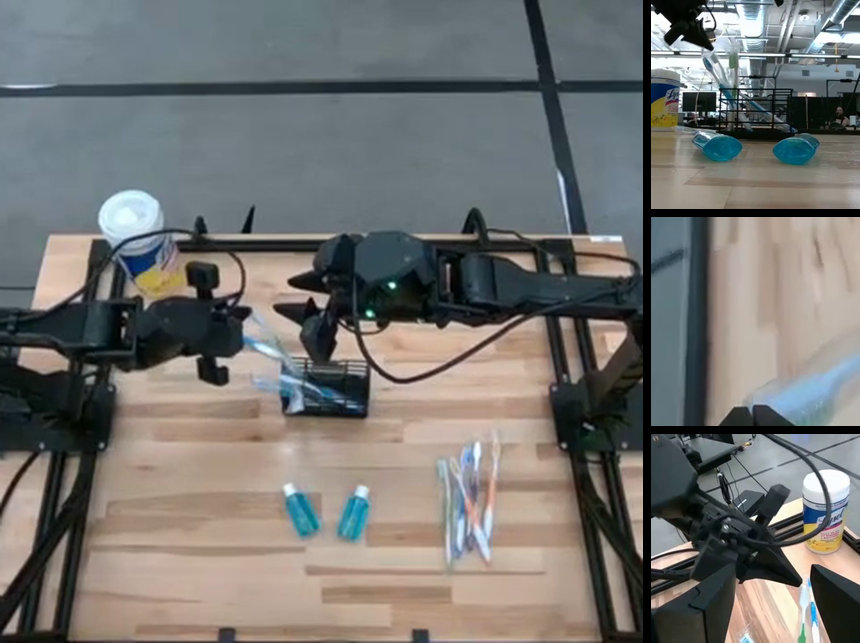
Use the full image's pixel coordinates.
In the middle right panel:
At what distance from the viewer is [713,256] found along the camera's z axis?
508 millimetres

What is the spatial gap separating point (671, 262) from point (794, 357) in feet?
6.196

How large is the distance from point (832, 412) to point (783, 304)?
0.119 metres

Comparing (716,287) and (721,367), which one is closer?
(721,367)

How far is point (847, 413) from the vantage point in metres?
0.337

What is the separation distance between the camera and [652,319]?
2152 millimetres

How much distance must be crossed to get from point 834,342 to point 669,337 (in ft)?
5.651

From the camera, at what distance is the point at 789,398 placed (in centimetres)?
37.7

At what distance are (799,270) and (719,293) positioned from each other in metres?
0.110

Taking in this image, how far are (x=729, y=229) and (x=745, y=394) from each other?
0.205 metres

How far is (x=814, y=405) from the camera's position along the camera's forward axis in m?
0.359

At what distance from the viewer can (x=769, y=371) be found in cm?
40.1

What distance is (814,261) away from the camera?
405mm

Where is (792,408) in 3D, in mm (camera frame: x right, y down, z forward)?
(32, 77, 371)

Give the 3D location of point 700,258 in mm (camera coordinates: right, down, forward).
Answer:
(-68, -76, 513)

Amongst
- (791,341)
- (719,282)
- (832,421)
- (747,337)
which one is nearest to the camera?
(832,421)

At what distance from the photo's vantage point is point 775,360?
40.0 cm

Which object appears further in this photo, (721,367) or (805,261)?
(721,367)

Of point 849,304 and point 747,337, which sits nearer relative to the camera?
point 849,304

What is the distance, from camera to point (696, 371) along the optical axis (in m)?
0.452

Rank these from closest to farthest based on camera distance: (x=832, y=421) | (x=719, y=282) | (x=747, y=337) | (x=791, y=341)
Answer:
(x=832, y=421) → (x=791, y=341) → (x=747, y=337) → (x=719, y=282)

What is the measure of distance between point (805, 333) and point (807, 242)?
9.3 cm

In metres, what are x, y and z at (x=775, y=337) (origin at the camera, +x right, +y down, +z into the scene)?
(0.018, 0.016, 0.409)
